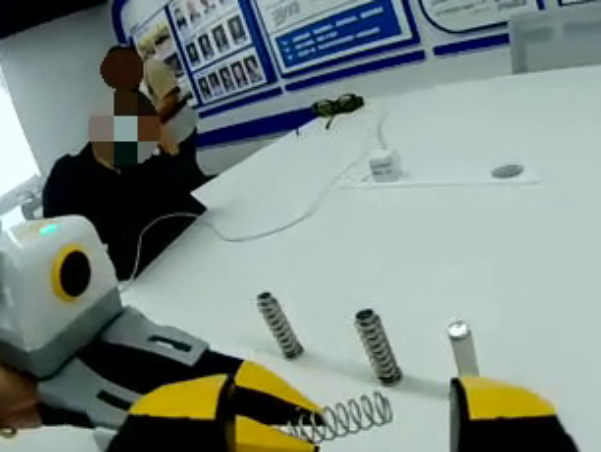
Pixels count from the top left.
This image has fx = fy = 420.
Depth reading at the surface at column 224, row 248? 0.562 metres
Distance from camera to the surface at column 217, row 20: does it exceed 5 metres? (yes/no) no
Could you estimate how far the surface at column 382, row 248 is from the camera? 0.411 metres
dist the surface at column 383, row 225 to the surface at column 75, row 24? 5.082 metres
